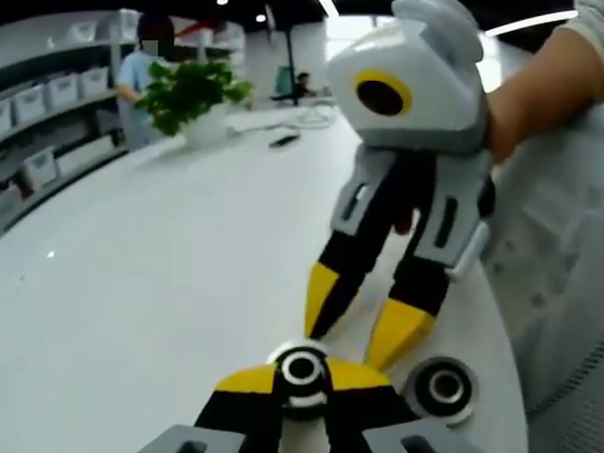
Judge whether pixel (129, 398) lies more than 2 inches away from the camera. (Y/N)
Y
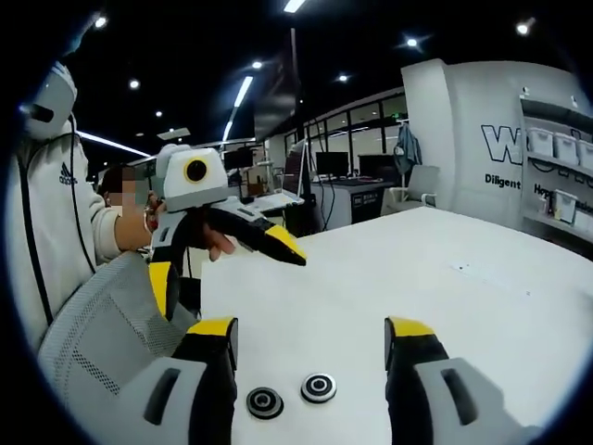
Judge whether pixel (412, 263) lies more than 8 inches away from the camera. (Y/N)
Y
